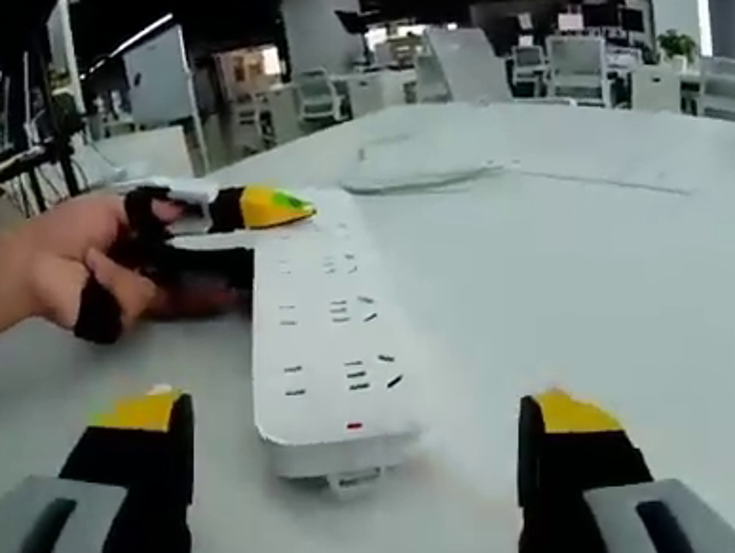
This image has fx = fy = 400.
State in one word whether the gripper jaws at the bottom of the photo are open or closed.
Open
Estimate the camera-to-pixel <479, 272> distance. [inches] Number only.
11.2
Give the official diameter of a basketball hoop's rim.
18 inches (about 46 cm)
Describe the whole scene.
A white power strip lies on a white table, with a hand wearing a yellow-tipped gripper device reaching in from the left. Two more yellow-tipped gripper jaws show at the bottom of the view. Behind the table is an office with chairs, desks and a green plant.
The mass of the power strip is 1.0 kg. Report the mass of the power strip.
The mass of the power strip is 1.0 kg.
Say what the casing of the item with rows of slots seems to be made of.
It seems to be made of plastic.
